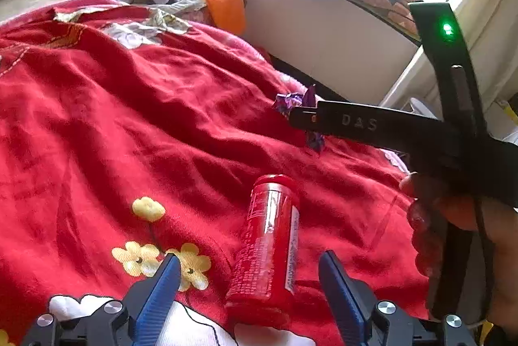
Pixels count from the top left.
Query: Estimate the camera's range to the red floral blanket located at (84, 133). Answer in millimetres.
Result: approximately 146 mm
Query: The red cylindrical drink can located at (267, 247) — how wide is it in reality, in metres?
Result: approximately 0.03 m
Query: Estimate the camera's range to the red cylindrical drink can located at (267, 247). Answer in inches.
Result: approximately 5 in
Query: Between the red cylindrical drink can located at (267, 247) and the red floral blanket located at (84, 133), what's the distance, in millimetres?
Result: approximately 145 mm
